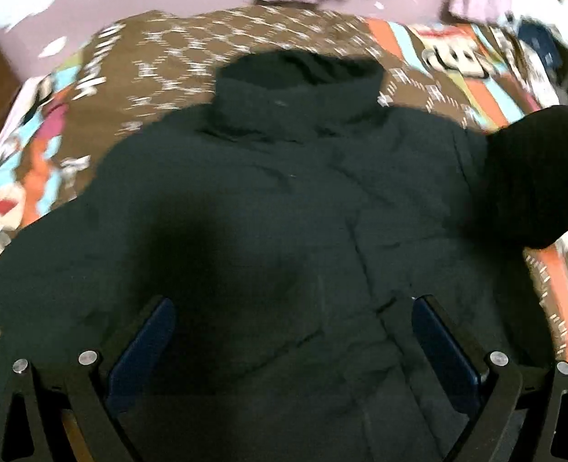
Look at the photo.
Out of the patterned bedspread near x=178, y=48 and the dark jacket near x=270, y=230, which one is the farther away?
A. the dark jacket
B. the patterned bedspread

B

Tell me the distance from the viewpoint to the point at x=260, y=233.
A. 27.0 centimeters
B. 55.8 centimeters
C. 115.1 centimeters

A

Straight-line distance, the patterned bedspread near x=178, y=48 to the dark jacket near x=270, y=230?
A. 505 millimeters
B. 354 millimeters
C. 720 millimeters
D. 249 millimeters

A

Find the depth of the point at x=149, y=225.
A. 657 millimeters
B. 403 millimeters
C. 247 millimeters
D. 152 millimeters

C

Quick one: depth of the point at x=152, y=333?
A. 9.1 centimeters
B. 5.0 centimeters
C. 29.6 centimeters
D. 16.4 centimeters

A

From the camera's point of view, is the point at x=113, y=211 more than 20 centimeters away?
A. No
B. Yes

B

